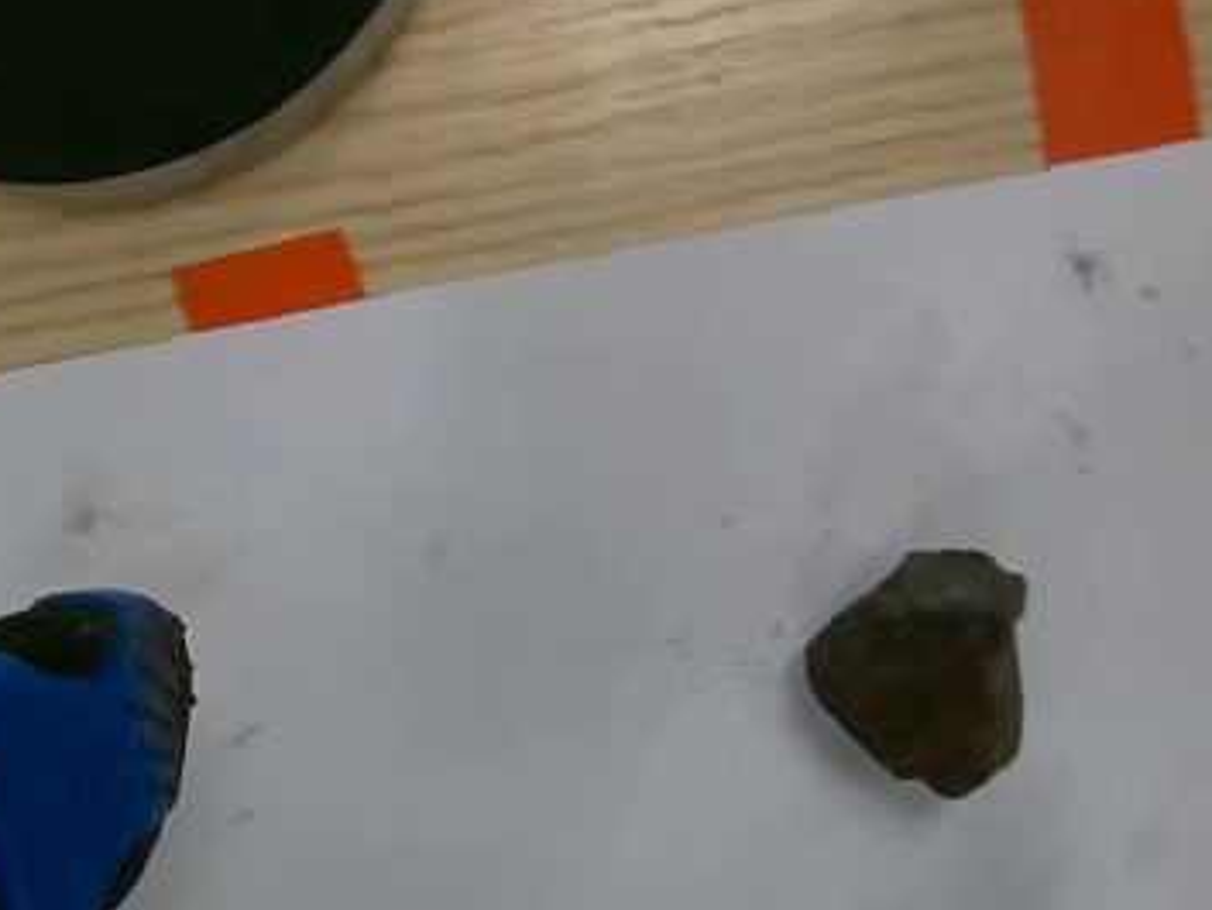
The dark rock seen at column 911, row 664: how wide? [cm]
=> 2.4
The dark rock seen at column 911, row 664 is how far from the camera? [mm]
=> 147
